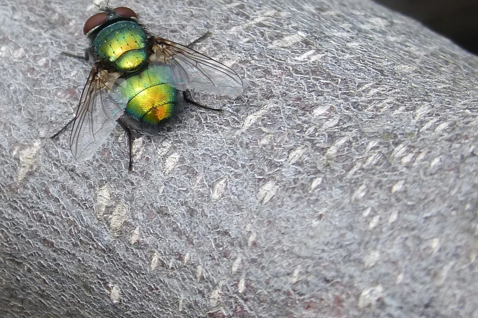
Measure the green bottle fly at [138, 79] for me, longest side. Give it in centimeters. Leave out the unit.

1.2

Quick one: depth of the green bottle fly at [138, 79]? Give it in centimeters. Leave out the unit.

6.2

